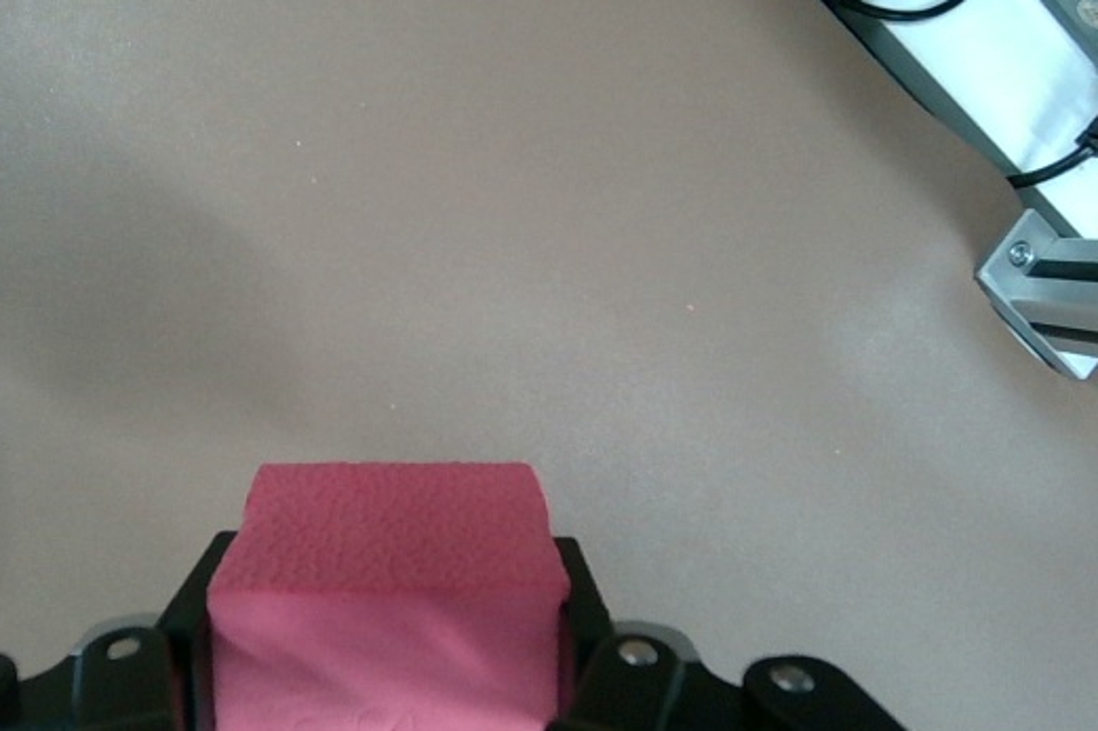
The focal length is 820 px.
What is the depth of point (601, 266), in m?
0.337
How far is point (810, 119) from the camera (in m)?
0.350
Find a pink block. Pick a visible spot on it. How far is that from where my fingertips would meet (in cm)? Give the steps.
Where the fingertips would meet: at (395, 604), depth ≈ 16.4 cm
Pink block: at (386, 597), depth ≈ 12.4 cm
Forward = object depth - fingertip depth = 12.4 - 16.4 = -4.0 cm
Right of the fingertips ≈ 0.1 cm
Down from the fingertips ≈ -1.6 cm
Distance = √(forward² + right² + down²) = √((-4.0)² + 0.1² + (-1.6)²) = 4.3 cm
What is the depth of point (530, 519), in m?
0.149
